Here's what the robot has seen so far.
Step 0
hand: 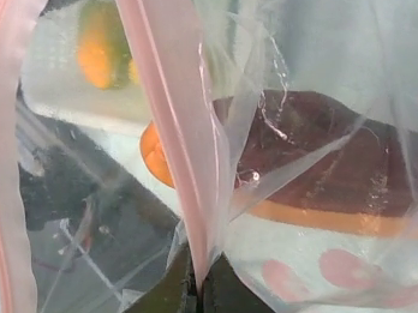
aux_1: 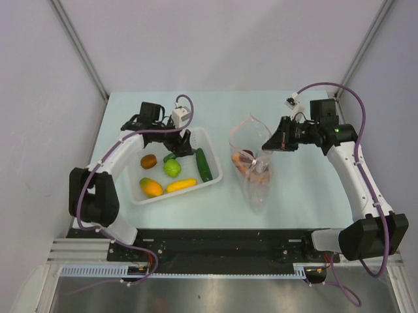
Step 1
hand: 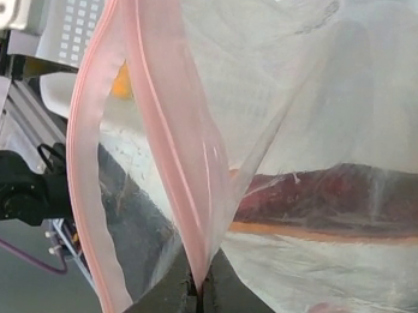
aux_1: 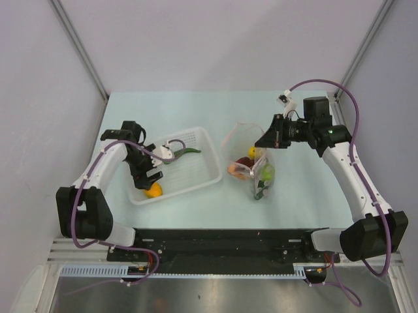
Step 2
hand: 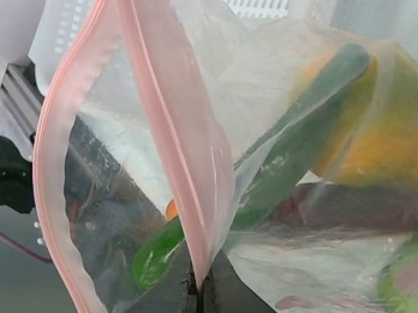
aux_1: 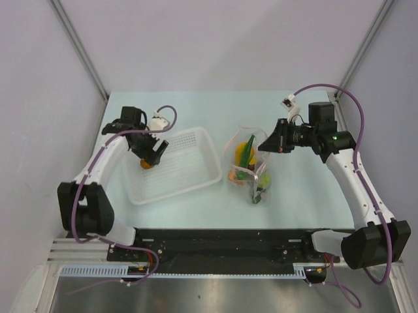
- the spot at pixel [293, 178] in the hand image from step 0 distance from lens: 35.3 cm
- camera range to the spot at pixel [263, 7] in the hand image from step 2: 47.7 cm
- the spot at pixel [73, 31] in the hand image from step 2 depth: 58.0 cm
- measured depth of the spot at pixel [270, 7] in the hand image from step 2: 47.0 cm
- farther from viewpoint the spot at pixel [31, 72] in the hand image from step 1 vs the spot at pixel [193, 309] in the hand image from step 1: the spot at pixel [31, 72] in the hand image from step 1
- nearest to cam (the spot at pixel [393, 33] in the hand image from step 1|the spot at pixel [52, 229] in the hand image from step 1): the spot at pixel [393, 33] in the hand image from step 1
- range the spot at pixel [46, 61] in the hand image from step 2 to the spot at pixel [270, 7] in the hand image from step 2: 27.6 cm
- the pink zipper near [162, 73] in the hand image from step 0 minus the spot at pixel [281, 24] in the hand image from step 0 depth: -27.0 cm
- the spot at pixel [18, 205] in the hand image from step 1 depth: 57.4 cm
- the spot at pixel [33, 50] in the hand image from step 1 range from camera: 41.2 cm
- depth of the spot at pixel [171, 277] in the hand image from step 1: 10.8 cm
